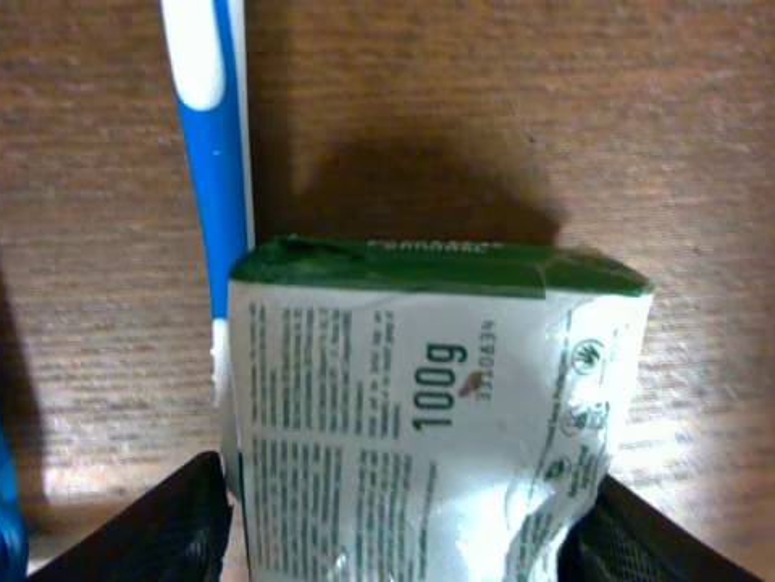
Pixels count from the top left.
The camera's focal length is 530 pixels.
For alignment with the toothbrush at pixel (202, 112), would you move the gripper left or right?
Horizontally, the toothbrush at pixel (202, 112) is offset from the gripper to the left.
